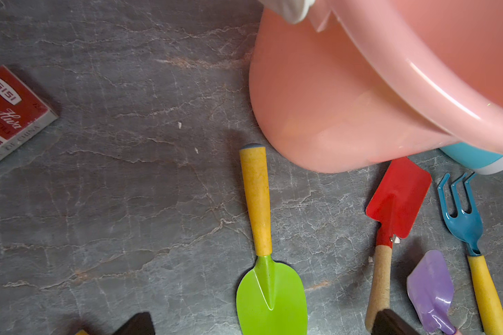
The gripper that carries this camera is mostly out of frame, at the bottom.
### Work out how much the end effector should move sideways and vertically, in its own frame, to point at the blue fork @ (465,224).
Right by 292 millimetres, down by 102 millimetres

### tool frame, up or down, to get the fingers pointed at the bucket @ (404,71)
Up

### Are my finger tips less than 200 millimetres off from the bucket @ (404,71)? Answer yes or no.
Yes

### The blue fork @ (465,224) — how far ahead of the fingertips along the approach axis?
213 millimetres

